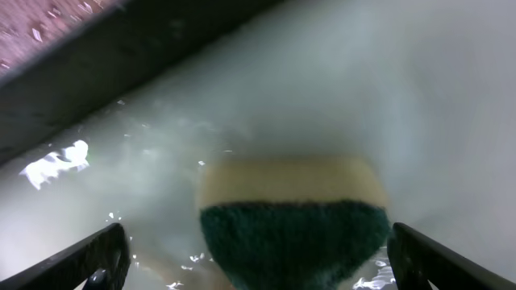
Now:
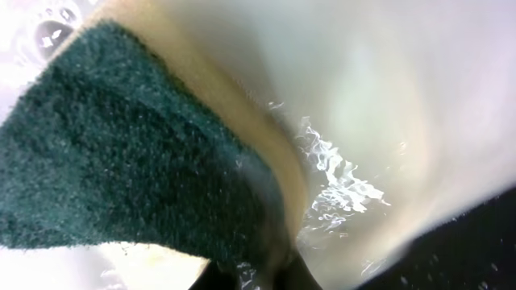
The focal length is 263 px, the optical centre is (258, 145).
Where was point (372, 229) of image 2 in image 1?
out of view
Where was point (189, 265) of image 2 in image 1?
out of view
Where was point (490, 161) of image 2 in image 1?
out of view
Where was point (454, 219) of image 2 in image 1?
out of view
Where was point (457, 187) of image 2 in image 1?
out of view
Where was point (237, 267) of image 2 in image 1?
on the gripper
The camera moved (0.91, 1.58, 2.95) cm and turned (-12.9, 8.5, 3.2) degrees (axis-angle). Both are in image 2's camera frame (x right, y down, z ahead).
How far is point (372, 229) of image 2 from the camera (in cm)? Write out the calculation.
Match in image 1: out of view, so can't triangulate
Depth: about 11.7 cm
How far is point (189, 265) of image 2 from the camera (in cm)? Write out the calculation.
Match in image 1: out of view, so can't triangulate
Depth: about 10.3 cm
